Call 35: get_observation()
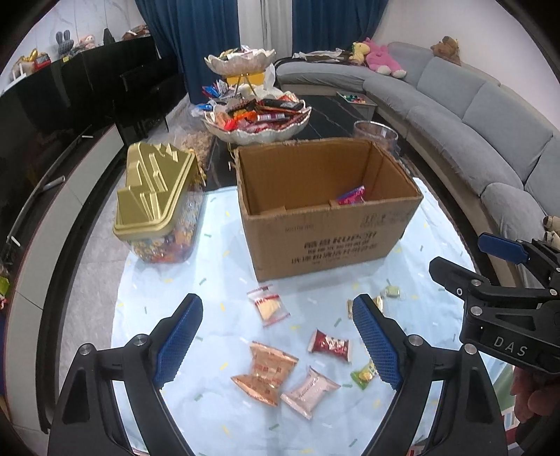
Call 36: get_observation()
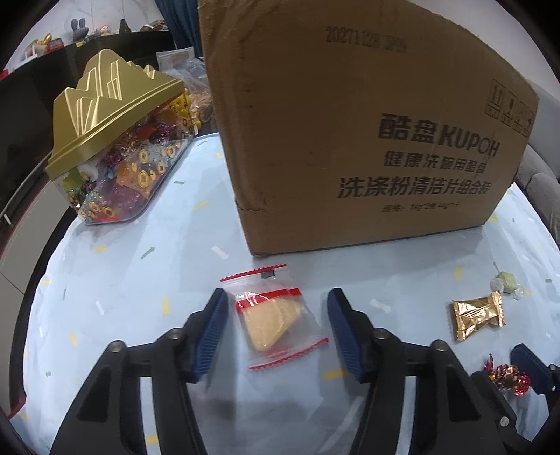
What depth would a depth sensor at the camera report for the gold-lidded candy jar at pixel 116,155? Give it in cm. The gold-lidded candy jar at pixel 116,155 has a depth from the camera of 14.9 cm.
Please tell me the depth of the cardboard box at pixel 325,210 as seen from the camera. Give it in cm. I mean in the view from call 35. Looking through the camera, the cardboard box at pixel 325,210 is about 21.9 cm away.
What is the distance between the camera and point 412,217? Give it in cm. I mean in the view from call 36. The photo places point 412,217 at a depth of 12.4 cm.
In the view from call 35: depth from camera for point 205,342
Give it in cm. From the look of it, point 205,342 is 27.9 cm from the camera.
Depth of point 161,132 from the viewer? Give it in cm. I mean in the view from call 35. The scene depth at point 161,132 is 167.7 cm.
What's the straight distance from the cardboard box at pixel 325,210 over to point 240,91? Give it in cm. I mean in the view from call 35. The Euclidean distance from the cardboard box at pixel 325,210 to point 240,91 measures 80.6 cm.
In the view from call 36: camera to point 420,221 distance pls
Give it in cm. The distance from the camera to point 420,221 is 12.9 cm.
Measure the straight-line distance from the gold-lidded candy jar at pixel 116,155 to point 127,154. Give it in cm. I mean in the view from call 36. distance from the gold-lidded candy jar at pixel 116,155 to point 127,154 is roughly 1.4 cm
